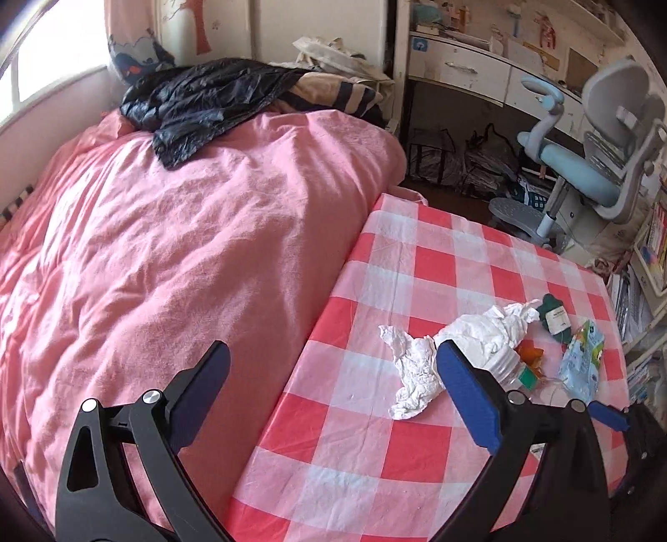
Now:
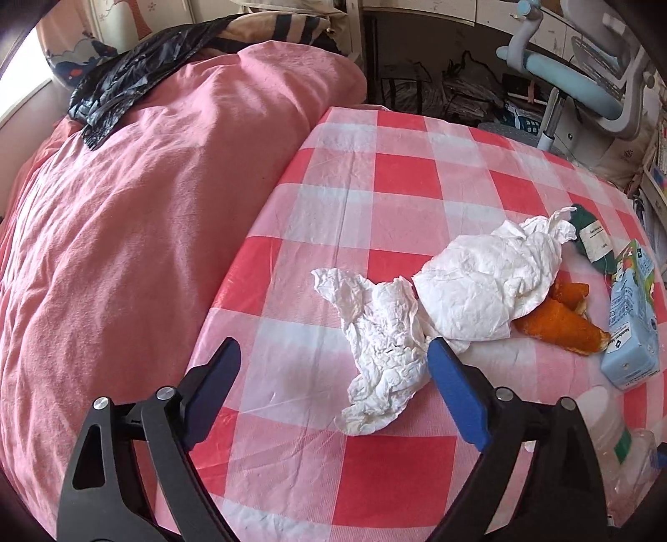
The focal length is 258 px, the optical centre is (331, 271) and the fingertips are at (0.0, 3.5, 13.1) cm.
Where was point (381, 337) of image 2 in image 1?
[416, 367]
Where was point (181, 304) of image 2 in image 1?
[289, 334]
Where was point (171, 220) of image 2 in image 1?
[280, 273]
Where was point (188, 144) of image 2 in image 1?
[288, 211]
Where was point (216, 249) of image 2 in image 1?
[312, 301]
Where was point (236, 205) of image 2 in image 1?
[321, 269]
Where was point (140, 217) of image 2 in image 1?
[255, 265]
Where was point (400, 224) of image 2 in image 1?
[429, 301]
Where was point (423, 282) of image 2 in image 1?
[439, 340]
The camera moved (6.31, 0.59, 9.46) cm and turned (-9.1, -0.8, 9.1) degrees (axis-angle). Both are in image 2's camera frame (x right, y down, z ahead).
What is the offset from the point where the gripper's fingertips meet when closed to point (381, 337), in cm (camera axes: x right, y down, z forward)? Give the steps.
Match in image 1: (416, 367)
Lens distortion: too large to triangulate
Estimated depth ≈ 12.3 cm
Right of the camera = (x − centre x) × depth / focal length = (381 − 331) × 12.3 / 258 = 2.4 cm
Down from the camera = (y − centre y) × depth / focal length = (337 − 271) × 12.3 / 258 = 3.1 cm
From the fingertips = (right, down, depth) − fingertips = (2.4, 3.1, 12.3) − (0.0, 3.5, 13.1) = (2.4, -0.4, -0.8) cm
Is that point where the fingertips would close? maybe
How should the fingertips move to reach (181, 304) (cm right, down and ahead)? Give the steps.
Match in image 1: (289, 334)
Lens distortion: too large to triangulate
Estimated depth ≈ 13.8 cm
Right of the camera ≈ -9.2 cm
Down from the camera ≈ 2.0 cm
From the fingertips = (right, down, depth) − fingertips = (-9.2, 2.0, 13.8) − (0.0, 3.5, 13.1) = (-9.2, -1.5, 0.7) cm
Is that point where the fingertips would close? no
